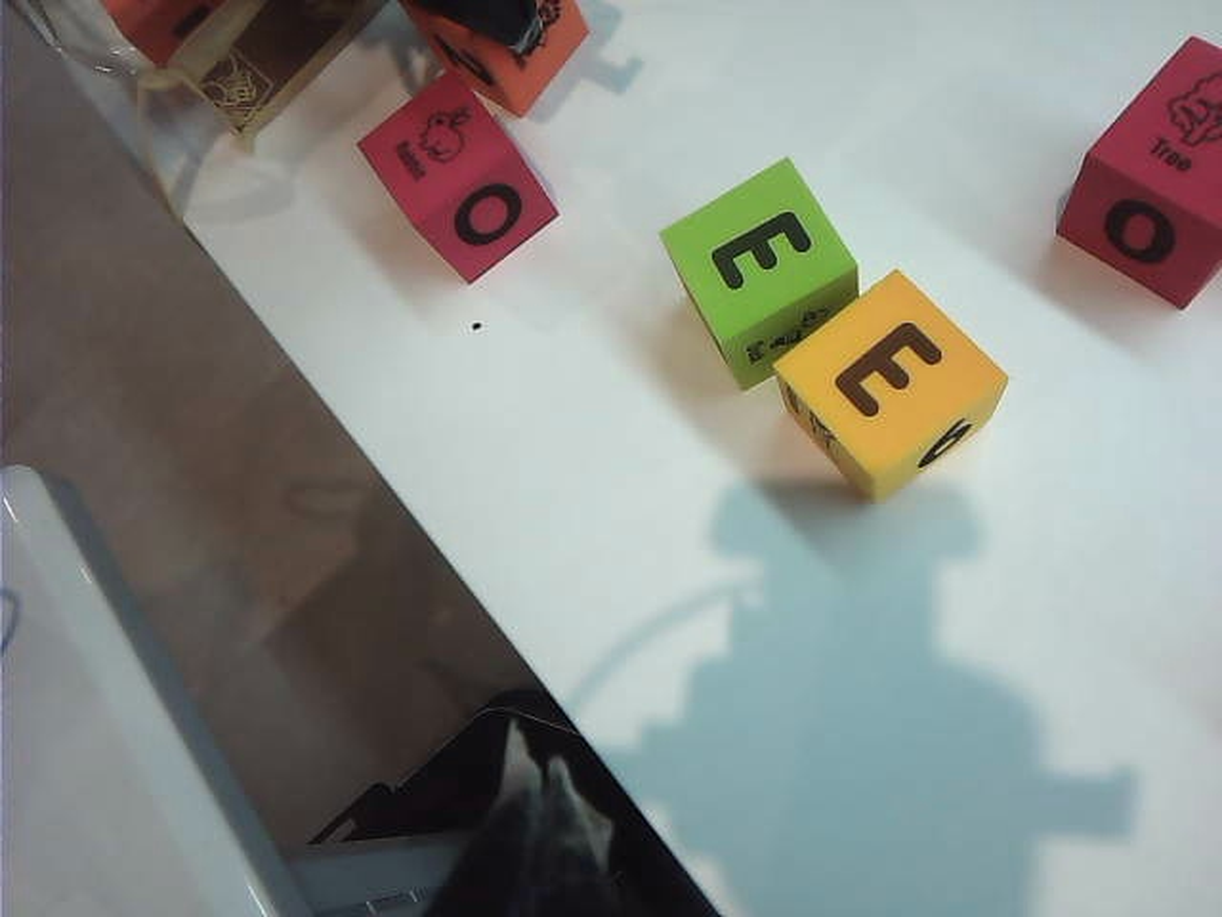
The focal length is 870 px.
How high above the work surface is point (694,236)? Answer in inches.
1.9 inches
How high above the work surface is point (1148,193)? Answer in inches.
1.8 inches
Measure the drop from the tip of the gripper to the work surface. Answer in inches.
8.7 inches
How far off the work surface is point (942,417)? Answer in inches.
1.9 inches
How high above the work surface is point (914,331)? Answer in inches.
1.9 inches
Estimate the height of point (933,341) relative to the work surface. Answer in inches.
1.9 inches
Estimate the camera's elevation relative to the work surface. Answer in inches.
12.4 inches
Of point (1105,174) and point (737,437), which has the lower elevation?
point (737,437)
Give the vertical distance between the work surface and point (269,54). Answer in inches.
1.0 inches
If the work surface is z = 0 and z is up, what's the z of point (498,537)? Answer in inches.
0.0 inches
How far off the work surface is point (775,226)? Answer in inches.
2.0 inches
